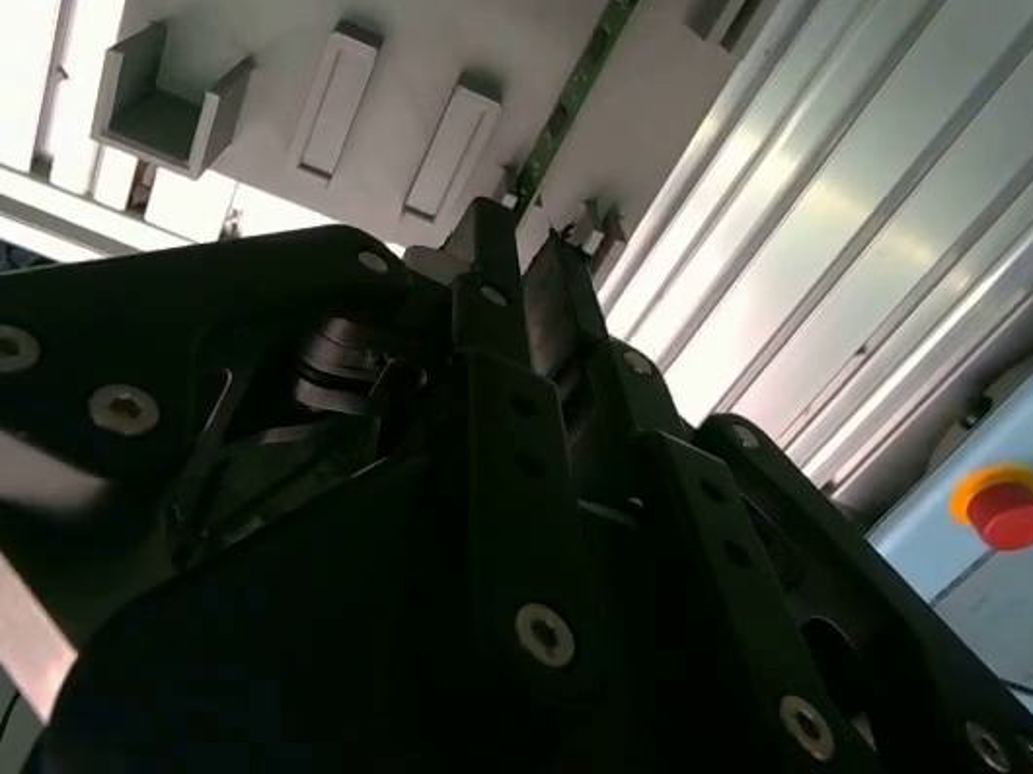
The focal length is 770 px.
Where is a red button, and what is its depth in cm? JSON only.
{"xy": [1006, 511], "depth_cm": 31.8}
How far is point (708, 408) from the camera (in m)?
0.370
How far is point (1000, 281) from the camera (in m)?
0.328
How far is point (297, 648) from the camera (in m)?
0.061
